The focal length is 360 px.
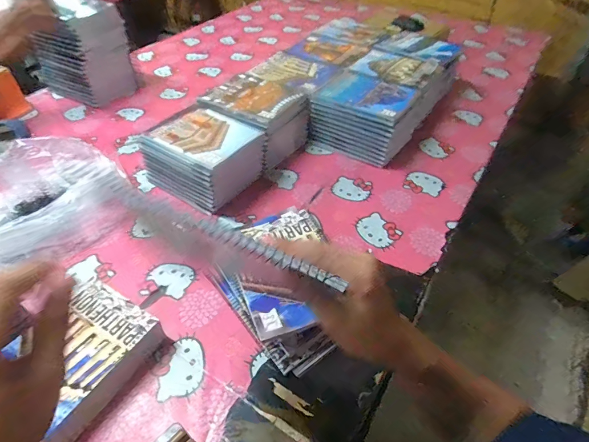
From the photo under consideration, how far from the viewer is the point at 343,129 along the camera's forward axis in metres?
0.816

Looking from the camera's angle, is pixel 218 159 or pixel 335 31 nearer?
pixel 218 159

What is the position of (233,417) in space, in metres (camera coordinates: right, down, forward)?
(-0.077, 0.248, 0.455)

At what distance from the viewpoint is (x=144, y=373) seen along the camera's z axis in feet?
1.621

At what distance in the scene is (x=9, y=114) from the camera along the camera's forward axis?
998 millimetres

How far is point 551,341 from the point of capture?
56.73 inches

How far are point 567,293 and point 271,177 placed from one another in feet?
4.501

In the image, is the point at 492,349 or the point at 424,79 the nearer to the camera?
the point at 424,79

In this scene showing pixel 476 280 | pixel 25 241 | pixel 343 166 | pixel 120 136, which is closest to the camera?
pixel 25 241

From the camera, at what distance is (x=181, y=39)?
140.5 cm

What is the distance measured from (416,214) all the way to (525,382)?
119.7 cm

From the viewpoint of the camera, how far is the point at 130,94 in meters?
1.085

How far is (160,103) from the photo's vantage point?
1.064 meters

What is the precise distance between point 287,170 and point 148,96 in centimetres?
57.3

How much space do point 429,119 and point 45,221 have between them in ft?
2.762

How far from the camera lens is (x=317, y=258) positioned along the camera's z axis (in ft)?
0.875

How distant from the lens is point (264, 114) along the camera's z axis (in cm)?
75.4

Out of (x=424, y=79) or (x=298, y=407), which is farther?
(x=424, y=79)

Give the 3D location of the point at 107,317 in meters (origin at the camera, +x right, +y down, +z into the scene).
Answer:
(-0.262, 0.135, 0.506)

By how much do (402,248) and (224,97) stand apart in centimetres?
50.6

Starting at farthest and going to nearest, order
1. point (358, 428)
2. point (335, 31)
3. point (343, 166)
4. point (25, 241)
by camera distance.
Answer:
point (335, 31) → point (343, 166) → point (25, 241) → point (358, 428)

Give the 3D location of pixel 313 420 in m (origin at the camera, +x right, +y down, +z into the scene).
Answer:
(0.024, 0.254, 0.461)

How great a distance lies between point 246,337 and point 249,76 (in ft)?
2.093
